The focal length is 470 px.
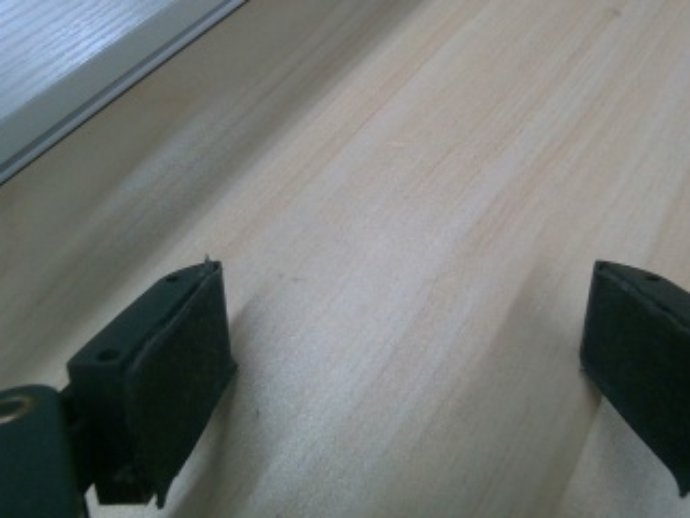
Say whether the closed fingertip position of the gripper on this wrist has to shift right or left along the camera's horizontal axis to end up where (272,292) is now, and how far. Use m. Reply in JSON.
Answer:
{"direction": "left", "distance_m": 0.032}

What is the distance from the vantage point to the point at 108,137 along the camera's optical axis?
0.156 m

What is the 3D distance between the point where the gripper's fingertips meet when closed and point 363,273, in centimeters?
1.5

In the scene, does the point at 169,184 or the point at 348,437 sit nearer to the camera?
the point at 348,437

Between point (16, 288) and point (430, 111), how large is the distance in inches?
5.22

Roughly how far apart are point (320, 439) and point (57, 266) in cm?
8.9

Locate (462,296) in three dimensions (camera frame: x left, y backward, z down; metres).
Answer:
(-0.030, -0.120, 0.010)

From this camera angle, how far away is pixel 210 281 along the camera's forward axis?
88 mm

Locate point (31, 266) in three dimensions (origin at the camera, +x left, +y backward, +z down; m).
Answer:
(0.088, -0.133, 0.002)

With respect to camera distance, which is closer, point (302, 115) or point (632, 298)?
point (632, 298)

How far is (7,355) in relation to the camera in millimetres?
121

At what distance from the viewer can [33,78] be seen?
0.140 meters

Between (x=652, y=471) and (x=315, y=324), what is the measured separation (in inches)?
3.15

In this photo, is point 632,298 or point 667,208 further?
point 667,208

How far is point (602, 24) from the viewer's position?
17.0 centimetres

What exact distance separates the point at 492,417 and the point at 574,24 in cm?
14.9

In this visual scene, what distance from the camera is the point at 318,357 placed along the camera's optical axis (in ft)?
0.376

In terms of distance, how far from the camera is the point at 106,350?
0.065 m

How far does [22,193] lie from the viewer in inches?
5.74

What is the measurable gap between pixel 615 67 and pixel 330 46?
10.0 centimetres

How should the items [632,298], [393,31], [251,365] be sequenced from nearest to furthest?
[632,298], [251,365], [393,31]

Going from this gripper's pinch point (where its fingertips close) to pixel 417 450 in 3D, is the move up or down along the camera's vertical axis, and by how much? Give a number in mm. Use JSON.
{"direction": "down", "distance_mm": 35}

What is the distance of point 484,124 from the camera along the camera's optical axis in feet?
0.487

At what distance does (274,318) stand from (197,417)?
40 mm

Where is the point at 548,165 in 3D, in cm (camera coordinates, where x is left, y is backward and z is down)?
(-6.2, -13.9, -2.8)

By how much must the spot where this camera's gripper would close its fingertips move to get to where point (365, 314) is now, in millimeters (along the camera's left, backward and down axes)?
(8, -6, 6)

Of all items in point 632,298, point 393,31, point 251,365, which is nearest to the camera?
point 632,298
